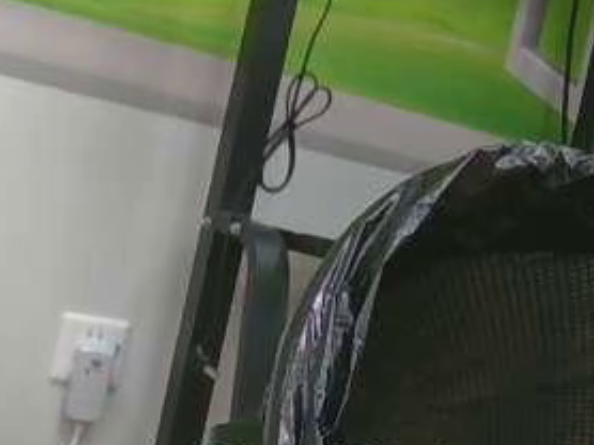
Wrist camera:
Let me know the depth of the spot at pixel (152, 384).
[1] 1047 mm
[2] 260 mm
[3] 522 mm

1

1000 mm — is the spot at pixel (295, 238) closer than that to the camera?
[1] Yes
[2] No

1

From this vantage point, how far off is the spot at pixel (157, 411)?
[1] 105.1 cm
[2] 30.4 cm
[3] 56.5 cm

1

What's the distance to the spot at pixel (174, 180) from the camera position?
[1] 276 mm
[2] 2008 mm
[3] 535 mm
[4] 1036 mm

4

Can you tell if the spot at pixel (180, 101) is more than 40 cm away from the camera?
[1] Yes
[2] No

1

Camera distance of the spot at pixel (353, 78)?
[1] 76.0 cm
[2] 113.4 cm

2

